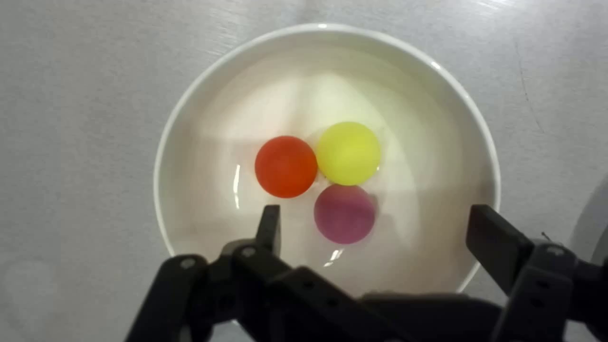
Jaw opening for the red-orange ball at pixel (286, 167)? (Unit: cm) 3.8 cm
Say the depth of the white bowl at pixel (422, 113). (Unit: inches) 7.6 in
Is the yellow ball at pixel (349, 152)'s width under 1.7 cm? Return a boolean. false
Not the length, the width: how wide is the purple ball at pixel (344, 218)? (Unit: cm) 3.7 cm
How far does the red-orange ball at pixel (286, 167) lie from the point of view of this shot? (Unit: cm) 20.4 cm
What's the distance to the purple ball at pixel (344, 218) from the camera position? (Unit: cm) 20.7 cm
